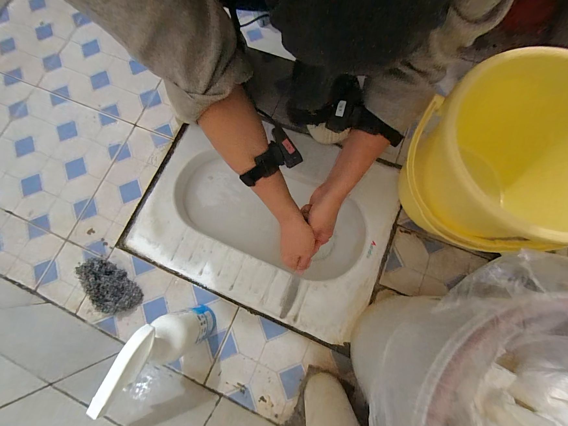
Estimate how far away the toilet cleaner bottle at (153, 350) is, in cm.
36.7
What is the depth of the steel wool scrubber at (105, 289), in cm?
47.3
